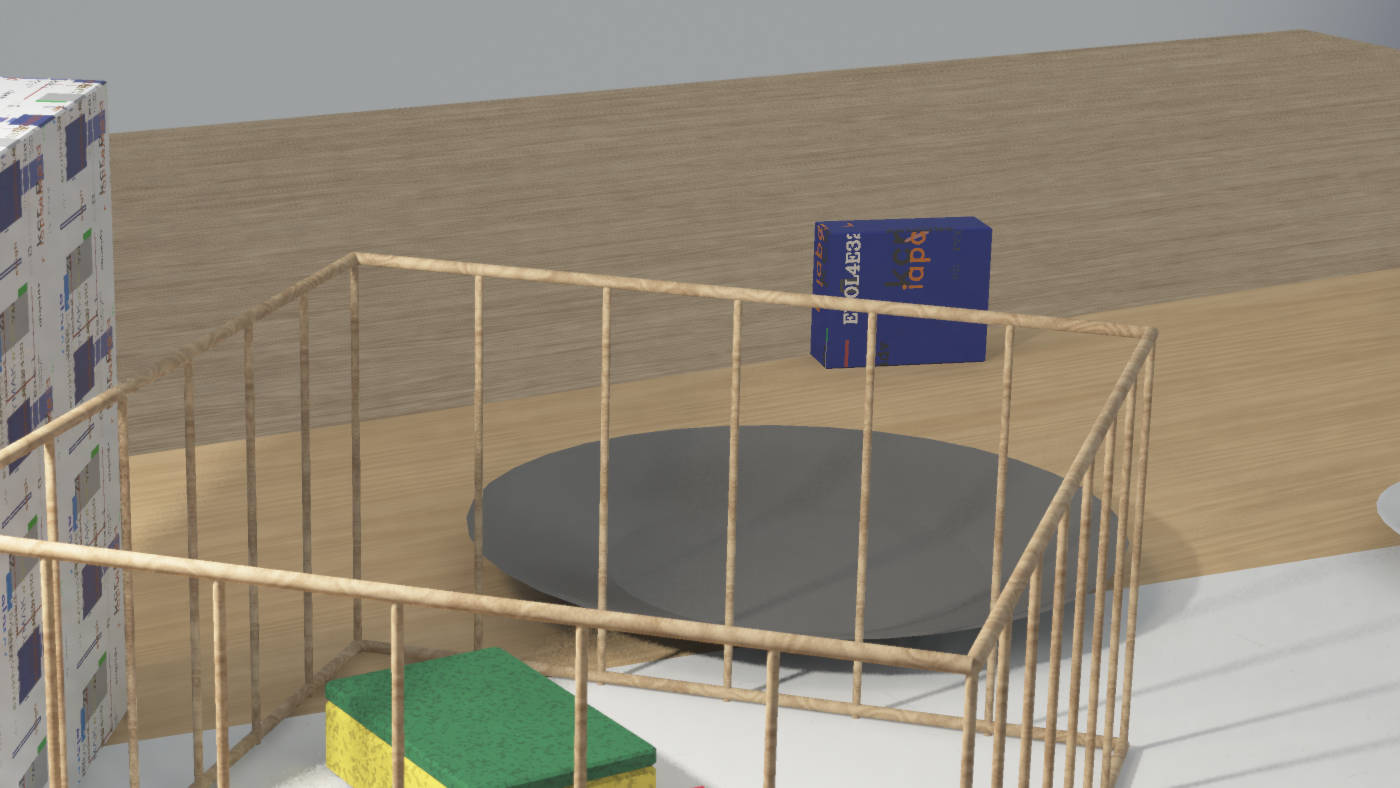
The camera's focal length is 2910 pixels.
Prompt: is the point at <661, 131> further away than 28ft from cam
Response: no

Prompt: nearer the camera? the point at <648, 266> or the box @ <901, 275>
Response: box @ <901, 275>

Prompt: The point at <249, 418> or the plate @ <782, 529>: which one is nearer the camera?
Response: point at <249, 418>

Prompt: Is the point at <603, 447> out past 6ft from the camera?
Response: no

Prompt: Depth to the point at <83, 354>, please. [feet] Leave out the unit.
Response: 3.1

